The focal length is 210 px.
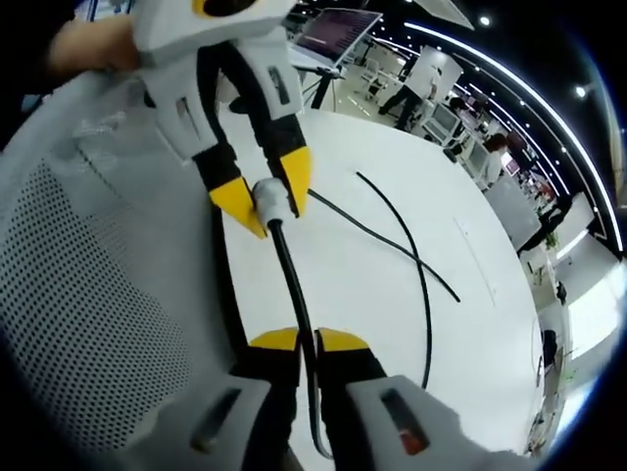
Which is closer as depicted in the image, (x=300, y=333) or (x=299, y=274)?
(x=300, y=333)

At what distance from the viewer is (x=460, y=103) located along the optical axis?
1.76 meters

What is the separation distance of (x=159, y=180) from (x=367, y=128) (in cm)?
61.4

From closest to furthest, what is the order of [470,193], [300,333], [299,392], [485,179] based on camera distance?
[300,333]
[299,392]
[470,193]
[485,179]

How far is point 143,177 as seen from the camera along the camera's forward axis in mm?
239

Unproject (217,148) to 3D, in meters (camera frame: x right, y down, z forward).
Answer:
(-0.051, -0.047, 0.094)

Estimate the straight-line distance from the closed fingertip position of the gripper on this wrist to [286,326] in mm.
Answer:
98

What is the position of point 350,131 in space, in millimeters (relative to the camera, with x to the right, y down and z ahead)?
(105, -302, 530)

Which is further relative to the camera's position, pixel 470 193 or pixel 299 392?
pixel 470 193

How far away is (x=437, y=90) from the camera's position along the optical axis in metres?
2.47

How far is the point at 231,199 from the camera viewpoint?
11.0cm

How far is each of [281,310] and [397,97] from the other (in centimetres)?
419.2

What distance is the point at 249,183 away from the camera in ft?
0.99

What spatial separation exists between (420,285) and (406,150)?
505 millimetres

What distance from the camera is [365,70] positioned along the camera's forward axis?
11.732 feet

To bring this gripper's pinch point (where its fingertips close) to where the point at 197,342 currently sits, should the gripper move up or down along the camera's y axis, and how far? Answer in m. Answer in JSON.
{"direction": "down", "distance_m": 0.047}

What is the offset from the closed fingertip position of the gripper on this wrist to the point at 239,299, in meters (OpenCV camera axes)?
(-0.084, 0.005, 0.084)

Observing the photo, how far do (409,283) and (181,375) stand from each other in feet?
1.10

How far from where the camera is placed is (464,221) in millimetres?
514

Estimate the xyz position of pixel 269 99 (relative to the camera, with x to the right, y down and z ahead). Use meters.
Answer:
(-0.023, -0.074, 0.092)

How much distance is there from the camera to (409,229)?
0.38 m

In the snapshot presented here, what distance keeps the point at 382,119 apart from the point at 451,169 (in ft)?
10.37

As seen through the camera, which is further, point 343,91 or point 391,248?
point 343,91

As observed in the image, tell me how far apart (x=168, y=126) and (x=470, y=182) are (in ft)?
3.83

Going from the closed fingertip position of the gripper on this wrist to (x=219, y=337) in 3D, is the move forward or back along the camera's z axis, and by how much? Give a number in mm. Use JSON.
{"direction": "forward", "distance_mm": 58}

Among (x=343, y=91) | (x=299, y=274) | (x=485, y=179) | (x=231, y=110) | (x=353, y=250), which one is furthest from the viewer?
(x=343, y=91)

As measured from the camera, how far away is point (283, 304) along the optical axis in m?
0.22
